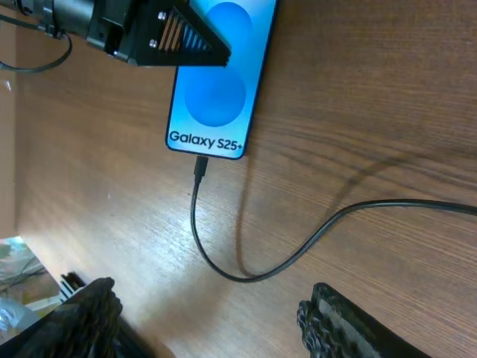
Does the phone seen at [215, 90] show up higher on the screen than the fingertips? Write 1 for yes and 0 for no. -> 1
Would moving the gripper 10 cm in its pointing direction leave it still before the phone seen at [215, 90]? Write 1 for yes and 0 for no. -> 1
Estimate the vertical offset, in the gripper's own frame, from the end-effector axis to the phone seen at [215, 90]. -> 2.1 cm up
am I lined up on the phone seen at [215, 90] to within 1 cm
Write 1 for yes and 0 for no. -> 0
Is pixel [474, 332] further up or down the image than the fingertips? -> down
